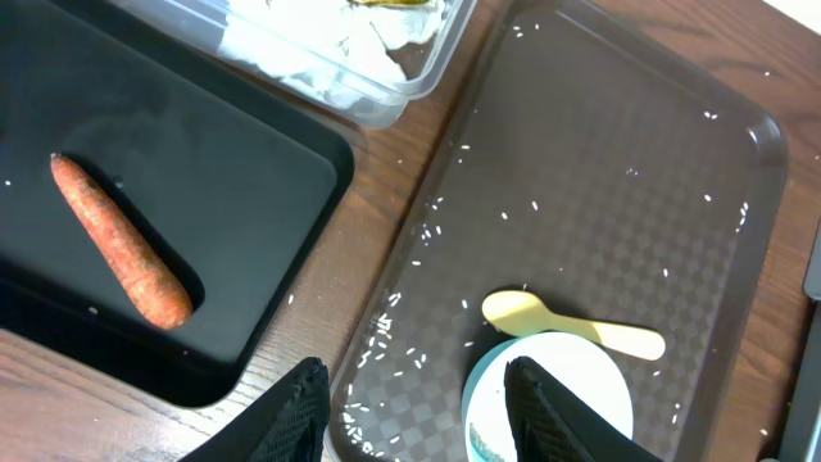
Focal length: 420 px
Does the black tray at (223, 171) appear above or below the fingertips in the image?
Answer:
The black tray at (223, 171) appears above the fingertips in the image.
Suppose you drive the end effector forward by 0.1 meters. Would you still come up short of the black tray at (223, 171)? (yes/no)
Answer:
Yes
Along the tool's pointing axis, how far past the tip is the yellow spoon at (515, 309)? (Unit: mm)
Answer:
Around 190 millimeters to go.
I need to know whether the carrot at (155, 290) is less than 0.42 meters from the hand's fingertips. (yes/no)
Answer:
Yes
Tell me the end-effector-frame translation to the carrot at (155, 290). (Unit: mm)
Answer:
Go 154 millimeters left, 69 millimeters down and 136 millimeters forward.
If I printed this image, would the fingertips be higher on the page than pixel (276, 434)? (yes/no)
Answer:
Yes.
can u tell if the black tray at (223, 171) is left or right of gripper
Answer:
Pretty sure it's left.
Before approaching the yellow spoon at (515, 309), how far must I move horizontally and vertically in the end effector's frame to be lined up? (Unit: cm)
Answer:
Move 7.8 centimeters right and 12.2 centimeters down.
